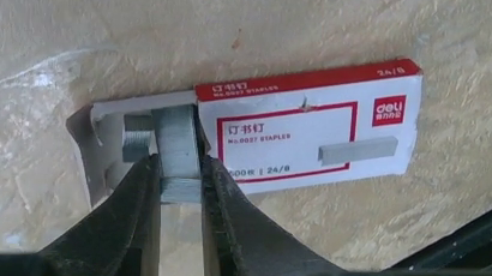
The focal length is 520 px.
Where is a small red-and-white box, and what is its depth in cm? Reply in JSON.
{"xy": [310, 129], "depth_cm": 15.8}
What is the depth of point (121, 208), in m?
0.103
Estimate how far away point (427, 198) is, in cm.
20.2
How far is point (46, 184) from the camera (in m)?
0.172
